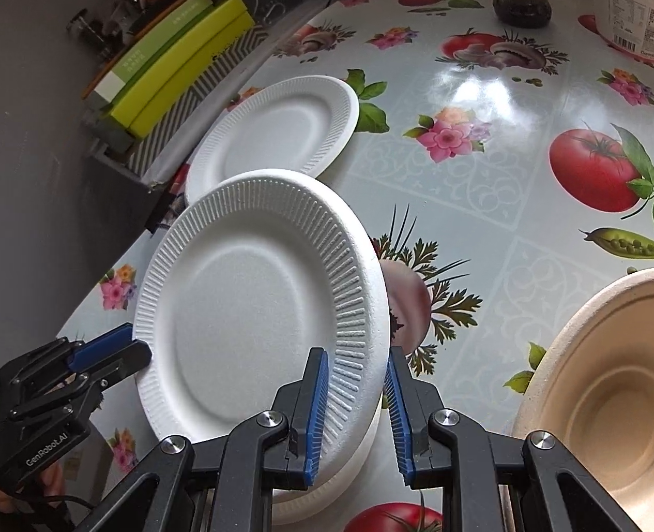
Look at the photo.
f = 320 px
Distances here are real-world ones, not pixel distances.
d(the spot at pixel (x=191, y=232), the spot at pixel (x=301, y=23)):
0.47 m
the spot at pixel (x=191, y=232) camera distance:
0.17 m
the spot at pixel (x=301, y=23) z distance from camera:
0.43 m
